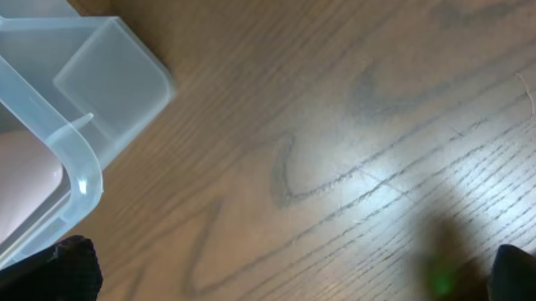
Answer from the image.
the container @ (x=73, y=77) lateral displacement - 16 centimetres to the left.
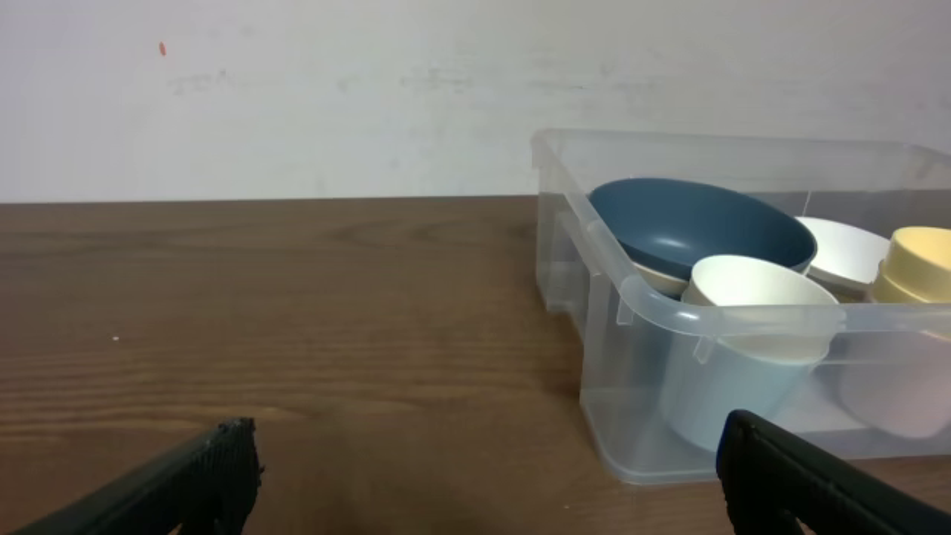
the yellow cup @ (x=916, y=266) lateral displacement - 25 centimetres to the right.
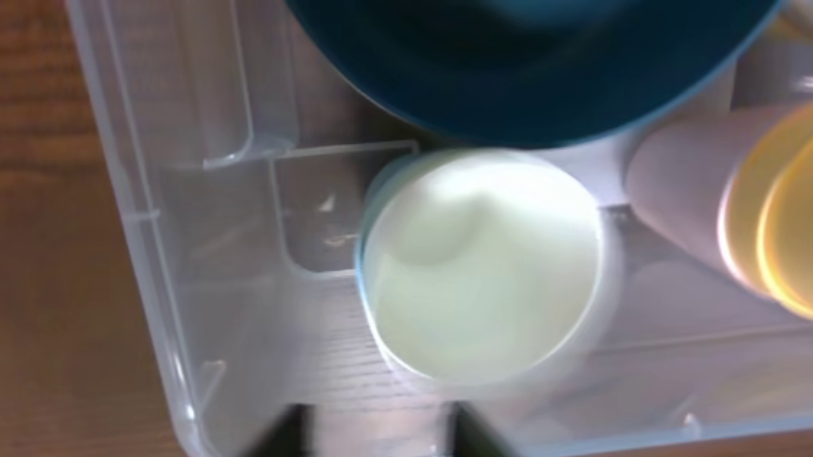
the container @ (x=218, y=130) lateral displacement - 7 centimetres to the left.
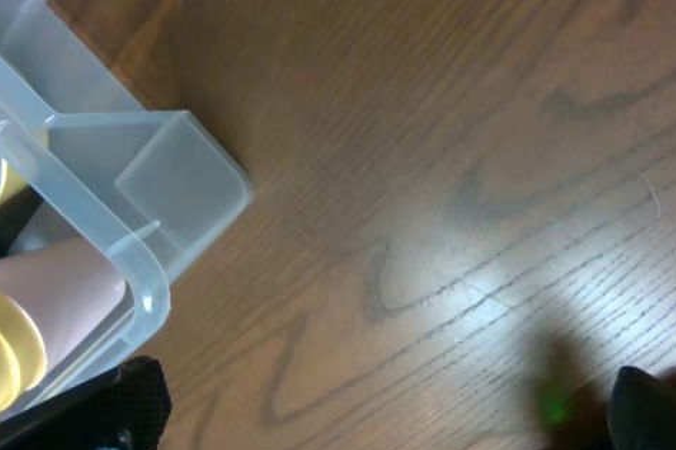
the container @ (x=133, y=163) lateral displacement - 16 centimetres to the left.
